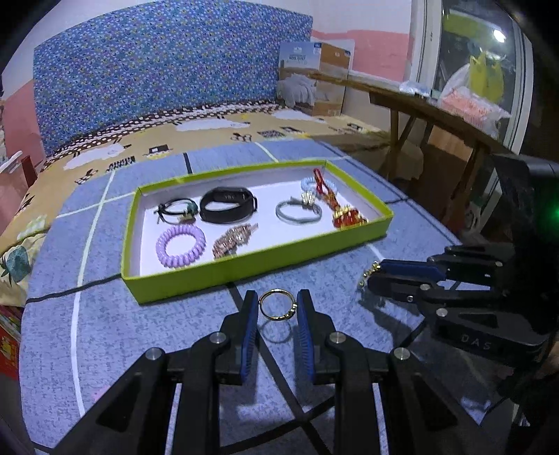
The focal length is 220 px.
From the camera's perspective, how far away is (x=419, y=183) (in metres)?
1.05

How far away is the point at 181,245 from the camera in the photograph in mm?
201

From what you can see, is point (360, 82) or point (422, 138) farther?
point (422, 138)

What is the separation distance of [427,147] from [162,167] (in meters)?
1.33

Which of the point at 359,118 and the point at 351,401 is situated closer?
the point at 351,401

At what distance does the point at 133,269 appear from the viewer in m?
0.16

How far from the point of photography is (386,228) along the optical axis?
0.23 metres

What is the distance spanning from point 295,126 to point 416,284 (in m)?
0.94

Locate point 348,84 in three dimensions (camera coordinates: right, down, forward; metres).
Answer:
(0.202, -0.434, 0.459)

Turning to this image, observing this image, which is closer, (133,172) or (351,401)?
(351,401)

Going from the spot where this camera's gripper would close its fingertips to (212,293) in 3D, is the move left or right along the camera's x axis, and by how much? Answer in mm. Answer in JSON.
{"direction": "left", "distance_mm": 52}

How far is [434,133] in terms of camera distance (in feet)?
2.99

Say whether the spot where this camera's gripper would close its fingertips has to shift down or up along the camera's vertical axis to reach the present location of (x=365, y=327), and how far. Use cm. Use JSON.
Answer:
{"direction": "down", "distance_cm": 3.6}

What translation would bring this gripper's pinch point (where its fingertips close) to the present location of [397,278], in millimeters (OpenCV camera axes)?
(87, -8, 6)

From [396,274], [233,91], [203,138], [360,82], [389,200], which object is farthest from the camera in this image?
[233,91]

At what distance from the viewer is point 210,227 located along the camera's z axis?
225mm

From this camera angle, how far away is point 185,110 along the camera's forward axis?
1.07 metres

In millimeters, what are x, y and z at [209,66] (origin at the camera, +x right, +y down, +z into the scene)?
(-424, -1093, 975)

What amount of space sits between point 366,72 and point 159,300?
5.387 ft

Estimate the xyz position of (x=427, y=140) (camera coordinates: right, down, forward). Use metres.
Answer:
(0.909, -0.600, 0.951)

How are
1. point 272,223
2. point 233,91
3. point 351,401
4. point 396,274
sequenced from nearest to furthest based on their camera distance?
point 351,401 < point 396,274 < point 272,223 < point 233,91

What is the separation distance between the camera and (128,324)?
0.13 metres

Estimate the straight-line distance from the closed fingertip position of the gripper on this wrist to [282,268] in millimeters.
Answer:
64

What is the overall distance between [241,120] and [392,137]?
71.1cm

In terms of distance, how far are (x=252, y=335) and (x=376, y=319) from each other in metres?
0.12

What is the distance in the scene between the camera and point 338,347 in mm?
72

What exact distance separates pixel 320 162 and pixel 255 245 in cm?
18.8
